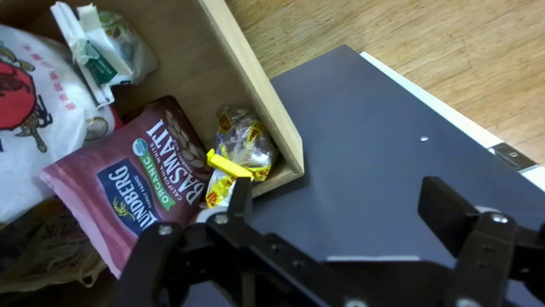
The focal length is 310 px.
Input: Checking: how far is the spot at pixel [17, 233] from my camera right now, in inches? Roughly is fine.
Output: The camera is 16 inches from the spot at pixel [17, 233].
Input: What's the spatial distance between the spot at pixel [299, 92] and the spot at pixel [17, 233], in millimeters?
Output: About 614 millimeters, straight-line.
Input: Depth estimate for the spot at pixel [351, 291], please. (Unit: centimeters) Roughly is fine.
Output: I'd estimate 7 centimeters.
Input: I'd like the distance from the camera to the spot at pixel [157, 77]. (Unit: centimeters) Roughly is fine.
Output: The camera is 42 centimeters from the spot at pixel [157, 77].
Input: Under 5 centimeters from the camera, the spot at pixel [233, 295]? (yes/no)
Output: no
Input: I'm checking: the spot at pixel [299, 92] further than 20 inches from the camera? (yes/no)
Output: yes
